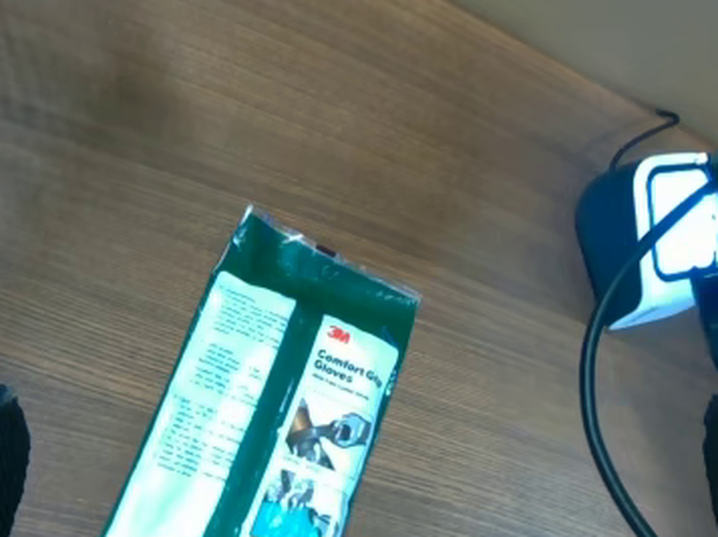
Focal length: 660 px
(1) Along the approach direction, how far must the gripper still advance to reach the package at 274,403 (inches)? A rough figure will do.
Solution: 9
(2) In this picture, the package at 274,403 is left of the gripper or right?
Solution: left
